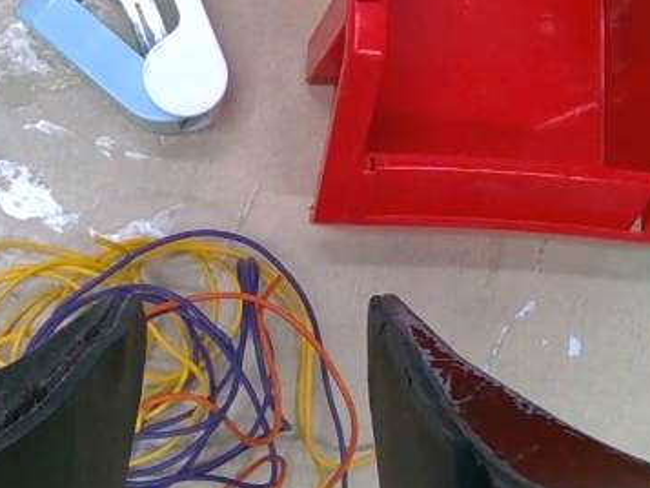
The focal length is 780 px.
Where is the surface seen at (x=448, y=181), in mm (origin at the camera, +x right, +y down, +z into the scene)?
(36, -19, 231)

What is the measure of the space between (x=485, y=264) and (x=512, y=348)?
30mm

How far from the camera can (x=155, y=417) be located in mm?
252

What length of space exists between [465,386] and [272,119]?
0.179 m

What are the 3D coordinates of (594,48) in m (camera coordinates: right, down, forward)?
(0.098, -0.072, 0.285)

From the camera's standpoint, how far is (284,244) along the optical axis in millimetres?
264

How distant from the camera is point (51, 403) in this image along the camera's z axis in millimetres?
91

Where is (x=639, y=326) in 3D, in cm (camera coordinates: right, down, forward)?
(11.2, 2.9, 28.7)

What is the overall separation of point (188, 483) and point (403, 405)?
17.1 cm

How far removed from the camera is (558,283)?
11.09 inches

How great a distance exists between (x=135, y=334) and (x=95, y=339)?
0.018 m

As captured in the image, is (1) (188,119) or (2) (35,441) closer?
(2) (35,441)

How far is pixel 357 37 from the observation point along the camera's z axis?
0.190m

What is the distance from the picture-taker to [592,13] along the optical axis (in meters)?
0.286

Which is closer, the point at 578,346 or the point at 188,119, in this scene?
the point at 188,119

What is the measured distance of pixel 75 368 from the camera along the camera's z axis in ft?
0.335

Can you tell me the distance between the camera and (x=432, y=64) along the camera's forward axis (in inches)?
10.78

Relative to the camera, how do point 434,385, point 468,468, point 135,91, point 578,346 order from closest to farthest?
point 468,468 → point 434,385 → point 135,91 → point 578,346

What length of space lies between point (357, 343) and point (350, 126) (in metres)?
0.088

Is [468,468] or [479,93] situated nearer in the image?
[468,468]

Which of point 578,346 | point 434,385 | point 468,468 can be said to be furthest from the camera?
point 578,346

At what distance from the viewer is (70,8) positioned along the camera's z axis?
0.230 meters
